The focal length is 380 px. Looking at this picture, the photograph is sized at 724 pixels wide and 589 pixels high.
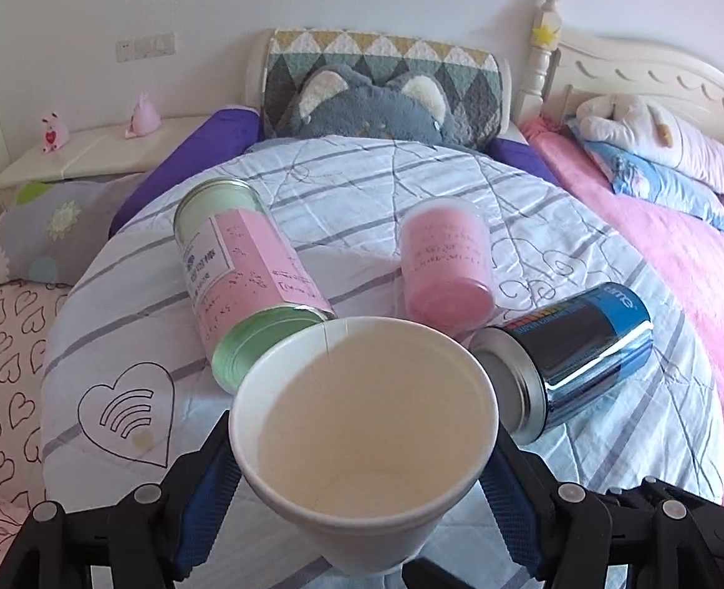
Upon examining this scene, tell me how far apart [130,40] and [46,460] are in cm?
141.9

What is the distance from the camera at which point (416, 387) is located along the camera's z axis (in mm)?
123

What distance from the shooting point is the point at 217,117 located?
0.88 metres

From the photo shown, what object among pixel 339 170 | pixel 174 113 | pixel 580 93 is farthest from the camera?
pixel 174 113

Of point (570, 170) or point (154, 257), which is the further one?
point (570, 170)

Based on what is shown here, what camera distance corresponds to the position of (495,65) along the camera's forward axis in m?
0.93

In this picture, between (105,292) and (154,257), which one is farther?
(154,257)

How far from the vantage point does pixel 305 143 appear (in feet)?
1.44

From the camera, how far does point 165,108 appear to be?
1.14m

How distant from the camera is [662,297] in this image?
296mm

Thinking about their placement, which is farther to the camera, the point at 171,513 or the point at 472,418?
the point at 472,418

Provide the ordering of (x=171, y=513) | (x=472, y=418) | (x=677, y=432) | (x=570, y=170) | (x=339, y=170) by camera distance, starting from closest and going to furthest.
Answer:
1. (x=171, y=513)
2. (x=472, y=418)
3. (x=677, y=432)
4. (x=339, y=170)
5. (x=570, y=170)

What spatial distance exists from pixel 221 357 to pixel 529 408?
142mm

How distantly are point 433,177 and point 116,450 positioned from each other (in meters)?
0.38

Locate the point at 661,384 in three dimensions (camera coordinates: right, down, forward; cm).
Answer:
(22.6, 6.4, 21.8)

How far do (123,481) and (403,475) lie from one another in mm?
138

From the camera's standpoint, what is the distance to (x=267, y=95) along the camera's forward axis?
94.0cm

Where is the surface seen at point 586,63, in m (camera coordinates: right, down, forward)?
(0.730, -0.762, 0.929)

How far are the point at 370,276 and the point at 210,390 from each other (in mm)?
137

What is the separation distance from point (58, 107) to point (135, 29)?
50.7 centimetres

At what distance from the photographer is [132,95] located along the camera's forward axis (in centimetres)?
109.2

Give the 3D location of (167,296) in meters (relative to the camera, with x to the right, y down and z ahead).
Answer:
(-0.132, 0.000, 0.238)

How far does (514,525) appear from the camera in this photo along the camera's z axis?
7.5cm
